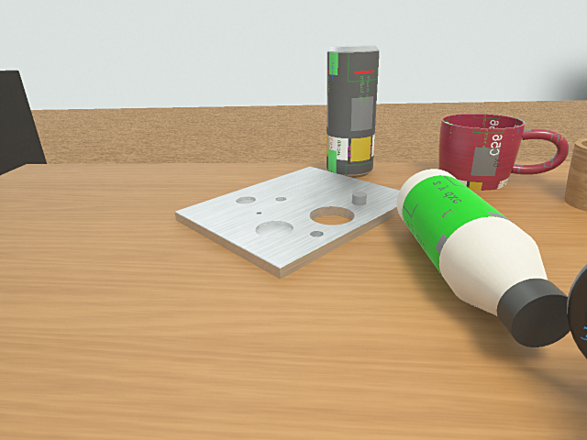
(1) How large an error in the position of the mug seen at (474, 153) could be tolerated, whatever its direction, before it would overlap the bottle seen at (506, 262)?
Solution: 9.0 cm
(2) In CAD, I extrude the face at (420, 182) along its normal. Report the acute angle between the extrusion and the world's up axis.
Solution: 34 degrees
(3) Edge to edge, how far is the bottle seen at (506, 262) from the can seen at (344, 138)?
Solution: 12.9 cm
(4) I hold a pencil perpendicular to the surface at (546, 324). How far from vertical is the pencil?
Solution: 90 degrees
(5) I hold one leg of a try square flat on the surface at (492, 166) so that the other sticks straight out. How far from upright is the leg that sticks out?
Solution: 84 degrees
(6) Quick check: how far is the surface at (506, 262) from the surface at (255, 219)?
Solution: 19.2 cm
